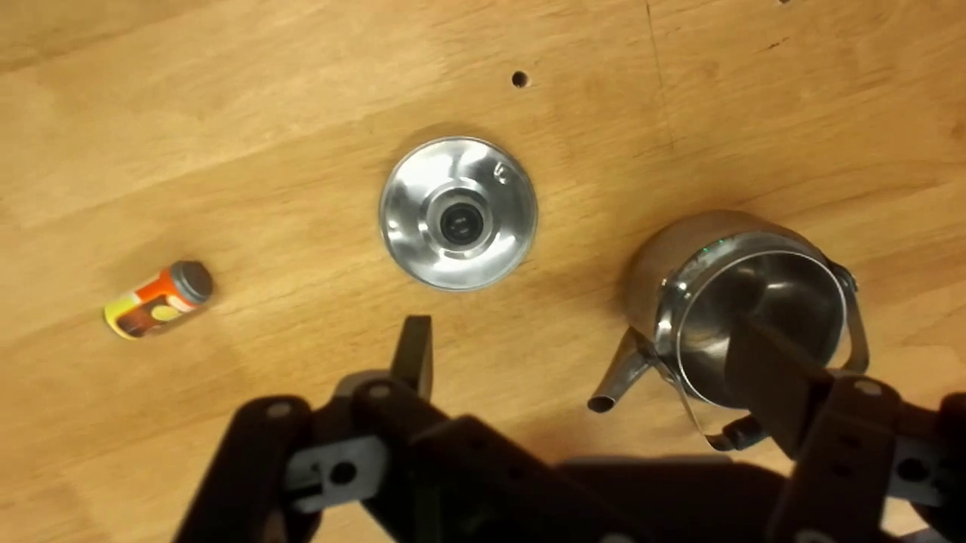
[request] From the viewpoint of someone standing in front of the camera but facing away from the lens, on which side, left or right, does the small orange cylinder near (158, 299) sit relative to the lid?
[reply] left
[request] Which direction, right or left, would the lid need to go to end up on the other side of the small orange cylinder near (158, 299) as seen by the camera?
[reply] left
